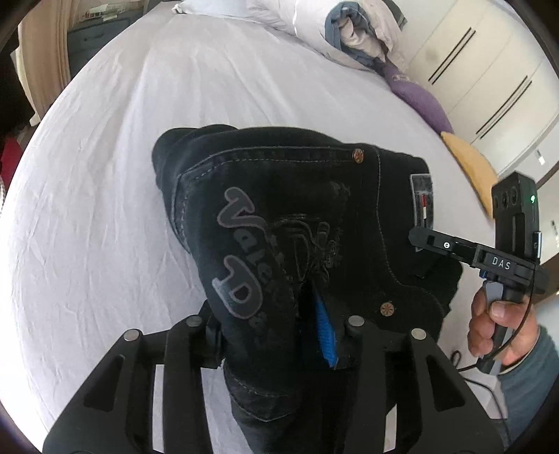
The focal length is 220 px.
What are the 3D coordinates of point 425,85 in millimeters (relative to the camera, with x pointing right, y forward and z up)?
(1996, 1846, 1882)

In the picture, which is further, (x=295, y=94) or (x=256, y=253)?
(x=295, y=94)

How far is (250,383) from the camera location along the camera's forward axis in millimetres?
73

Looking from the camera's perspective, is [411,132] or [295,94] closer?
[295,94]

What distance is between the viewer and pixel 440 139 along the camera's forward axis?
0.70m

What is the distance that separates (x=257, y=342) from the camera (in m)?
0.08

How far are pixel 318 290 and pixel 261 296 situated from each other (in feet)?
0.11

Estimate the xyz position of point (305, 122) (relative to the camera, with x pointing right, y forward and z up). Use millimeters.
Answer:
(42, 264, 142)

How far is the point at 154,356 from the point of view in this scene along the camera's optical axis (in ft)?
0.21

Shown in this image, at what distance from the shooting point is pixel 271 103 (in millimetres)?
259

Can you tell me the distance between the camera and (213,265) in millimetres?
82

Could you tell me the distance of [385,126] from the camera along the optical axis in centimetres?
39.7

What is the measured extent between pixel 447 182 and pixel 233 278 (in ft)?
2.01

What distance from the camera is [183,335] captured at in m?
0.07

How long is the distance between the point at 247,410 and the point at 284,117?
288 millimetres

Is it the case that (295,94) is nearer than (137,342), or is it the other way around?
(137,342)

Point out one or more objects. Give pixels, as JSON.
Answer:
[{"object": "pants", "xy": [297, 227]}]

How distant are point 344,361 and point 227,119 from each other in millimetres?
237
